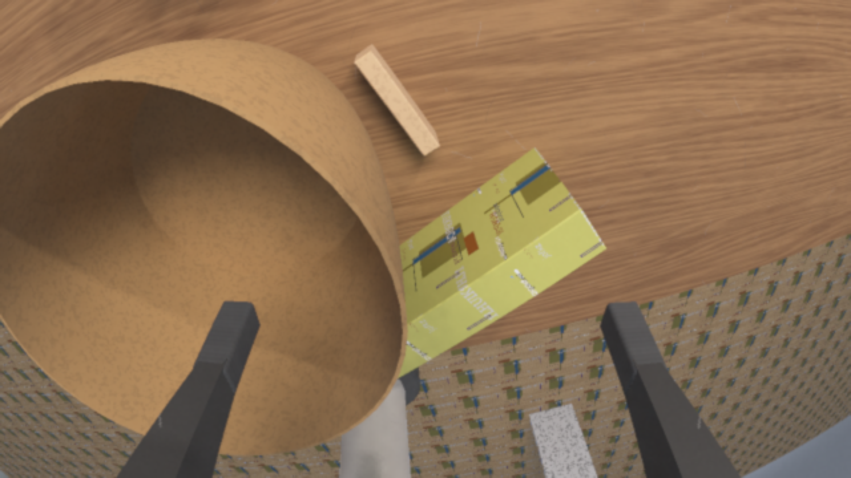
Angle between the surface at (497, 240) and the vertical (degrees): 0
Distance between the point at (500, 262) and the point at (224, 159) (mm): 196
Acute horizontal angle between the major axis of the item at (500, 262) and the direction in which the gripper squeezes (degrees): 39
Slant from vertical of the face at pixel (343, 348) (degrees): 4
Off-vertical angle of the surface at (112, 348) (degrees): 3
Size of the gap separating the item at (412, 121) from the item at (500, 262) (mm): 54
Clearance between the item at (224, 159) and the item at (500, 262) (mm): 18
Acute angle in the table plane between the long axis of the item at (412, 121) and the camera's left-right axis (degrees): 57
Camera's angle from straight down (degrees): 35
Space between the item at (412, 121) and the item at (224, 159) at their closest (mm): 16
